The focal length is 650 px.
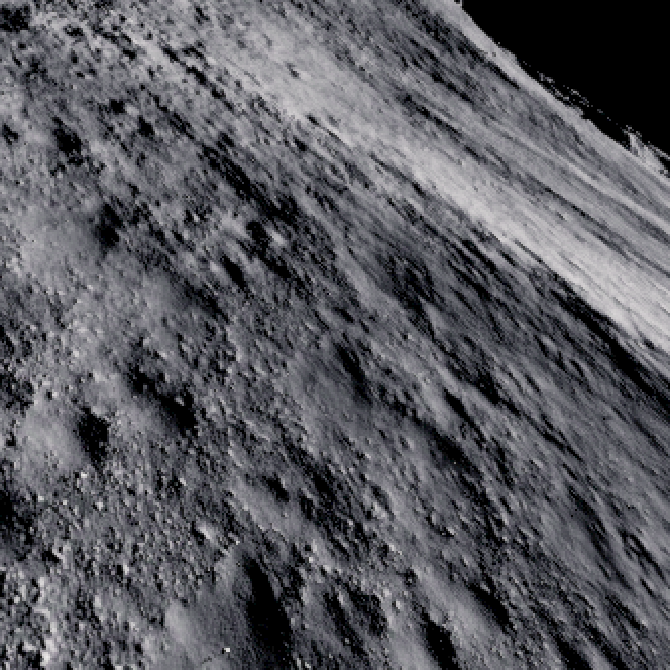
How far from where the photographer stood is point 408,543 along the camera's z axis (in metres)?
7.78

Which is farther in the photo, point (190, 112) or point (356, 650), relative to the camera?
point (190, 112)

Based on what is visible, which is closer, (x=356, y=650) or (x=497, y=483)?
(x=356, y=650)

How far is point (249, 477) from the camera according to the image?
23.8 ft

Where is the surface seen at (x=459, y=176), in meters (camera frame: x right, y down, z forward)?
(5.09, -6.61, 25.99)

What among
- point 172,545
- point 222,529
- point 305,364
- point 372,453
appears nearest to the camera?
point 172,545

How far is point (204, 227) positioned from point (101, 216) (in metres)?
1.87

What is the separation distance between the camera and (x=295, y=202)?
13593 millimetres

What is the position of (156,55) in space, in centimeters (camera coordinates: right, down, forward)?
(-522, -818, 1785)

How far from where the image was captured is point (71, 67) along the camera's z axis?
13.4m

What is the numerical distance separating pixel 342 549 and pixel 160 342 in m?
3.23

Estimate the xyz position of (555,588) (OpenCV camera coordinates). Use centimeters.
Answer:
(272, 306, 851)

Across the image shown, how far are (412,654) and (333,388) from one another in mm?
3451

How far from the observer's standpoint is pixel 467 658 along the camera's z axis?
706cm

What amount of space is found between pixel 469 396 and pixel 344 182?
776 cm

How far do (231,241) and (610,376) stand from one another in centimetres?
908

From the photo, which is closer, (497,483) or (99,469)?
(99,469)

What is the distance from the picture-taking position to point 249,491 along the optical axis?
7.12m

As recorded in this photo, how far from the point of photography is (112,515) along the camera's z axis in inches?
240

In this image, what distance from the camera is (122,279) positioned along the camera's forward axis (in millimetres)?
8546

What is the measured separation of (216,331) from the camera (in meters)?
8.75

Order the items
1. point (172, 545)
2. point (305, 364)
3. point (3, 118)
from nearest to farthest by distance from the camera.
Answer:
point (172, 545)
point (305, 364)
point (3, 118)

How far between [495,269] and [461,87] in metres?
41.2
